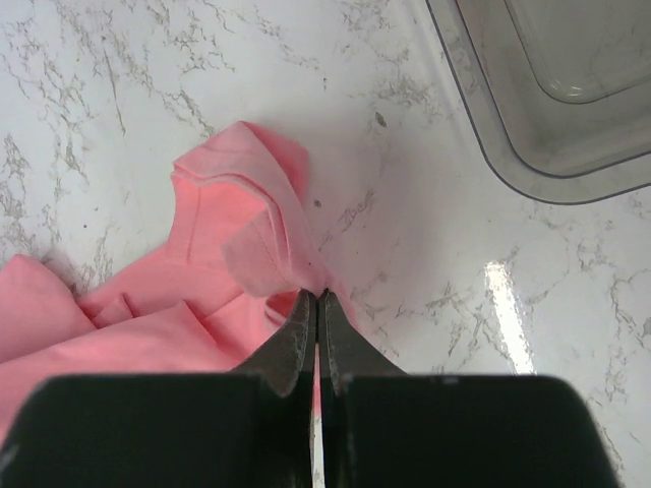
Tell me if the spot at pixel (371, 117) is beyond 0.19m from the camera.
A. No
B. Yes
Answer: B
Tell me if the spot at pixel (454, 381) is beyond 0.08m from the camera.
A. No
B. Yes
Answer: A
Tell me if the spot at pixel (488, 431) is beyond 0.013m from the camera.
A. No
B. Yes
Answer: B
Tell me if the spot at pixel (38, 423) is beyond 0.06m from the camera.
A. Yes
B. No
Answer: B
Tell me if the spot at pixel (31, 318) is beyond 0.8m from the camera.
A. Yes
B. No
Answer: B
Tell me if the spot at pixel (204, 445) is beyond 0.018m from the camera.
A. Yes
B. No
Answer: A
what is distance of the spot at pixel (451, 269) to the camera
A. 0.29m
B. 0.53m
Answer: A
